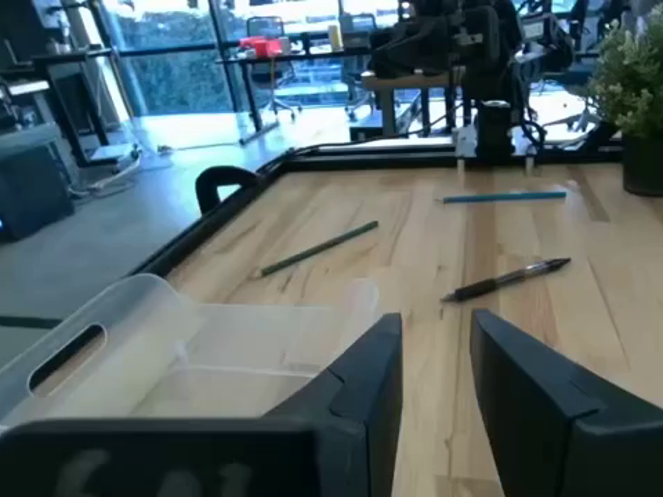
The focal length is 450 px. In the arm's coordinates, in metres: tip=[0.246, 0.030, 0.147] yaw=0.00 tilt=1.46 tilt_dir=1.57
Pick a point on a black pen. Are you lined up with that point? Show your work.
Black pen: pixel (546, 267)
Going straight down, the gripper lands: below the image
Offset right in the image: about 0.130 m
Offset up in the image: about 0.294 m
Image right, in the arm's axes = (cos(yaw), sin(yaw)) = (cos(0.00), sin(0.00)) = (1.000, 0.000)
Image up, in the arm's axes = (-sin(yaw), cos(yaw)) = (0.000, 1.000)
Move = offset right * image right + offset up * image up = 0.130 * (1.000, 0.000) + 0.294 * (0.000, 1.000) = (0.130, 0.294) m
New position = tip + move = (0.246, 0.030) + (0.130, 0.294) = (0.376, 0.324) m
Length of the move = sqrt(0.130^2 + 0.294^2) = 0.321 m
Lined up (within 0.02 m)? 0.321 >= 0.02, so no
